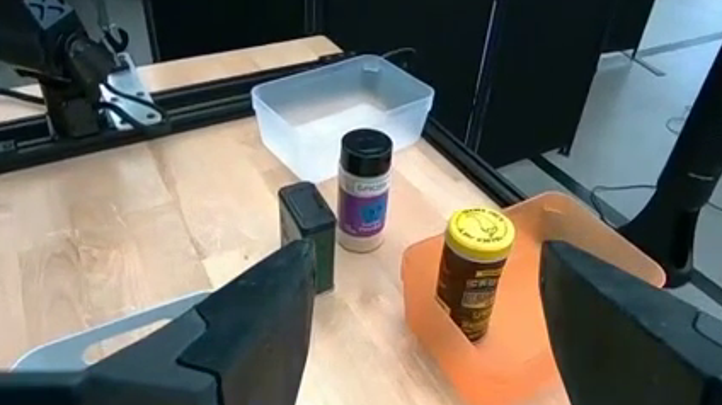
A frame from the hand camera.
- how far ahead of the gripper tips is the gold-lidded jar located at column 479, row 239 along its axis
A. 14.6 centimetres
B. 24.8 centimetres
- B. 24.8 centimetres
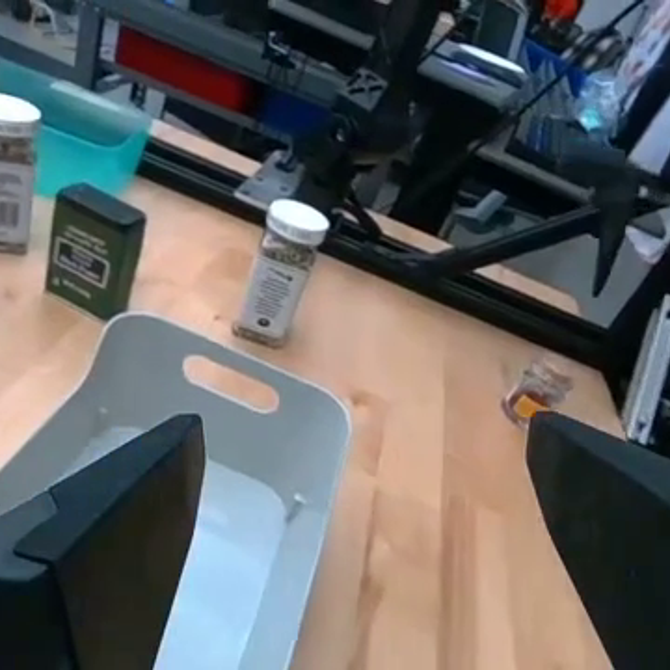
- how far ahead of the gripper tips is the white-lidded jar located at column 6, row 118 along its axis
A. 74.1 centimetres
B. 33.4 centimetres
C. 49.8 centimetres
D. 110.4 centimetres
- B. 33.4 centimetres
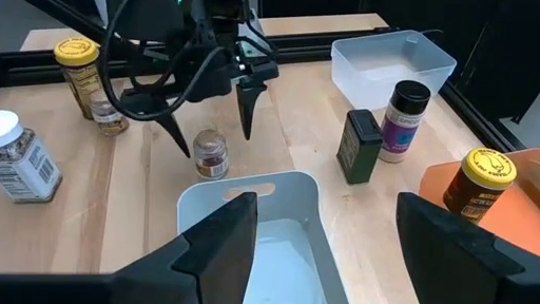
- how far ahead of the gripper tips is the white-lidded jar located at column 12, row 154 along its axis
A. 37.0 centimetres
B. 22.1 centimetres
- B. 22.1 centimetres
